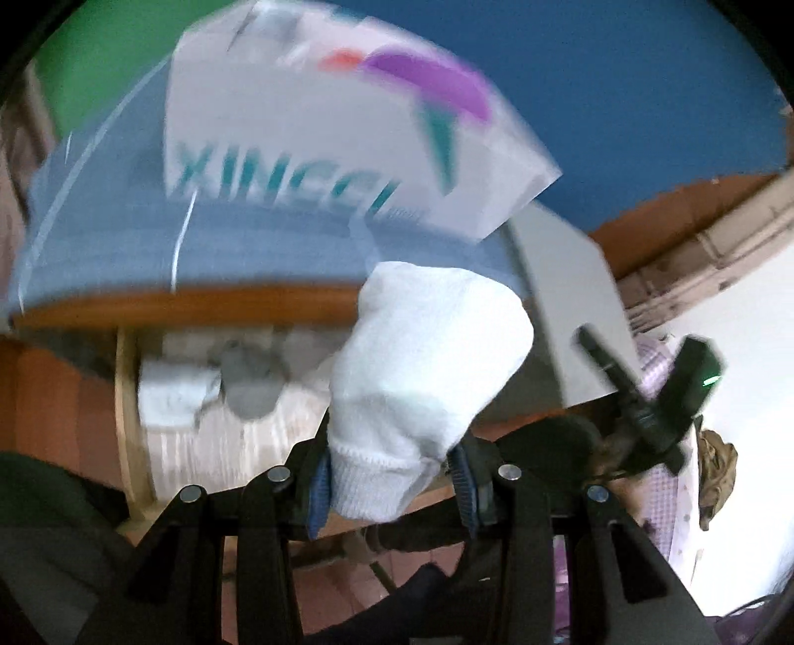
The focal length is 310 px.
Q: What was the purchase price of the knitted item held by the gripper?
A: The purchase price cannot be determined from the photograph.
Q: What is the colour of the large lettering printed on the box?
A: Teal green
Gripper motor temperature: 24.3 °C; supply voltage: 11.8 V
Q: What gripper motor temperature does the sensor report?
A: The reported gripper motor temperature is 24.3 °C.
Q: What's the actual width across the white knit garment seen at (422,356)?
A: 46 millimetres or so.
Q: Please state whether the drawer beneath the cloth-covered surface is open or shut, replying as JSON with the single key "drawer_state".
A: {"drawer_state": "open"}
